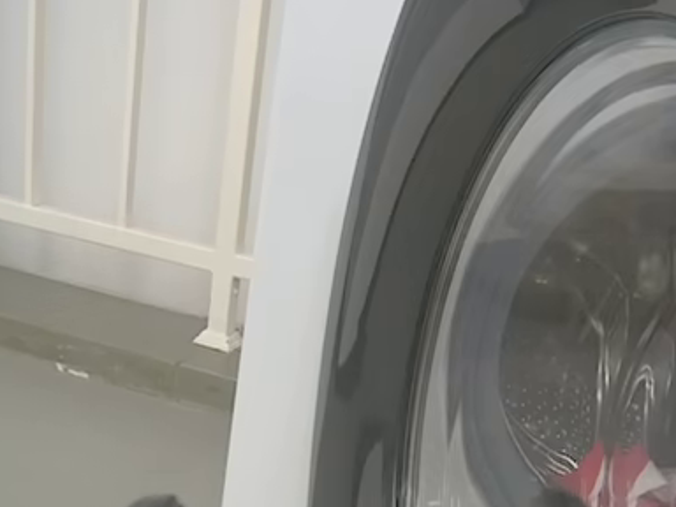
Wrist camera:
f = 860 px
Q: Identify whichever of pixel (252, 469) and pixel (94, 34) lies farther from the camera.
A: pixel (94, 34)
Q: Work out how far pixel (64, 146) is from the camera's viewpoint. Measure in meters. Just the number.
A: 1.61
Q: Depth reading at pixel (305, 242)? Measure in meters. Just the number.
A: 0.52
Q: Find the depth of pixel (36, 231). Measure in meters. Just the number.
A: 1.72
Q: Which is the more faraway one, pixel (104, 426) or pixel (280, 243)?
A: pixel (104, 426)
